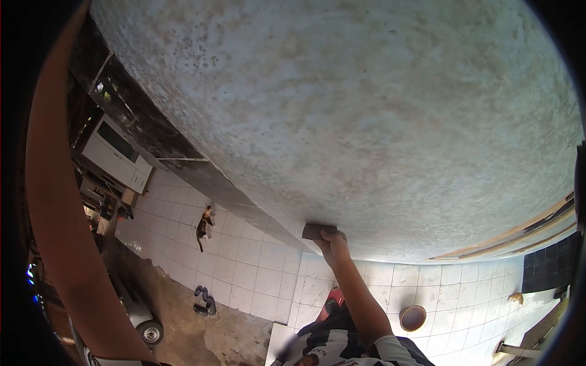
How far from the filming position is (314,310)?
5.307ft

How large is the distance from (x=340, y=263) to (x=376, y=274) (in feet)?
5.106

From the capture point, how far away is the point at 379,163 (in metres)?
0.216

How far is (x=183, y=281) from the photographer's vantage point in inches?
81.37

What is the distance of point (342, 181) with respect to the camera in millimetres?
281

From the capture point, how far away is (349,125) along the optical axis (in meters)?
0.170

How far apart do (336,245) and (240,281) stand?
6.523ft

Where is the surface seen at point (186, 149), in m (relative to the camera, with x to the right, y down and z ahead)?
(-0.200, -0.065, 0.272)

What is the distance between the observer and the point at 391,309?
4.798ft

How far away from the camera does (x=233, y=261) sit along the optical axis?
83.02 inches

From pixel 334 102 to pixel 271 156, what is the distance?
0.436ft

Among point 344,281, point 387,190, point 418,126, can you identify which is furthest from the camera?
point 344,281

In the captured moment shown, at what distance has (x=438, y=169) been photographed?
0.632 ft

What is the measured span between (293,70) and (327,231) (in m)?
0.476

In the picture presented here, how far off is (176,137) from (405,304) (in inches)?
85.04

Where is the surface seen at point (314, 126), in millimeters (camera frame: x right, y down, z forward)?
(12, -61, 182)

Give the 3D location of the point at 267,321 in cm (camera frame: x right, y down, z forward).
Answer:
(-40.8, 152.3, 169.3)

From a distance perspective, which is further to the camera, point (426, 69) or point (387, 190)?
point (387, 190)

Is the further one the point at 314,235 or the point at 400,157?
the point at 314,235

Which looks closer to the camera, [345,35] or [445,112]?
[345,35]

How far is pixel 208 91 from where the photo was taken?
0.494ft

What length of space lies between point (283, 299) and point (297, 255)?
0.515 m

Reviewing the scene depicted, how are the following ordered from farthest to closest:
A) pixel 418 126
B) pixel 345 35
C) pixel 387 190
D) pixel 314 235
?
pixel 314 235
pixel 387 190
pixel 418 126
pixel 345 35
